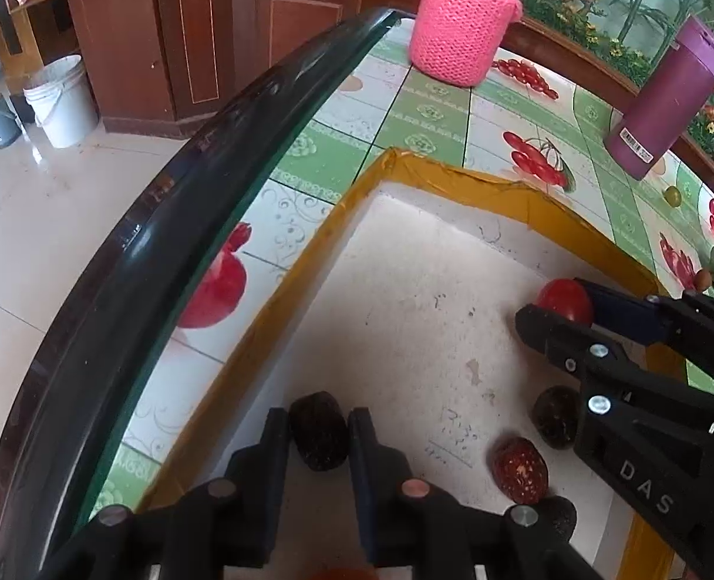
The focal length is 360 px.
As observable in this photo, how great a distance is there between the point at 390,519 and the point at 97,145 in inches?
67.06

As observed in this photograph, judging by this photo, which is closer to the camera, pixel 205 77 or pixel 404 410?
pixel 404 410

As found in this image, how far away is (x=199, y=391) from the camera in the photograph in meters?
0.122

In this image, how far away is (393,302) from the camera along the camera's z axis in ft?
0.509

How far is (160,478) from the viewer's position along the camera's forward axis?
73 millimetres

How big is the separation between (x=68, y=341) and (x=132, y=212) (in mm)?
79

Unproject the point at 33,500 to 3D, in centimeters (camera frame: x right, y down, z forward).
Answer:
(-12.4, 7.9, 7.8)

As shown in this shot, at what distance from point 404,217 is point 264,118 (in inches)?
4.05

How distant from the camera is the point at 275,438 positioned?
0.092m

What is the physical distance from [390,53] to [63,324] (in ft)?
1.126

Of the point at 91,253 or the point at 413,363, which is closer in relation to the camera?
the point at 413,363

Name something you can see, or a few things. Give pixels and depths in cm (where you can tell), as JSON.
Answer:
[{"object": "pink knitted-sleeve flask", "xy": [468, 10]}, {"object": "purple bottle", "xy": [674, 98]}, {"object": "white tray", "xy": [445, 181], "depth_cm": 16.5}, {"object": "dark wrinkled fruit", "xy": [320, 439], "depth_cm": 10.8}, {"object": "red tomato", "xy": [565, 301], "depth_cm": 13.7}]

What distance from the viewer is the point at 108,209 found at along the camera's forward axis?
3.324 ft

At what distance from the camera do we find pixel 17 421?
9.9cm

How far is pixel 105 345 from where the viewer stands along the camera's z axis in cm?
11.3

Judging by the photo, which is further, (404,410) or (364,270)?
(364,270)

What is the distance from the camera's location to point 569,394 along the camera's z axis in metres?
0.131

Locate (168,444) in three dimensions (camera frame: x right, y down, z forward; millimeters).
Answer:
(-68, 56, 110)
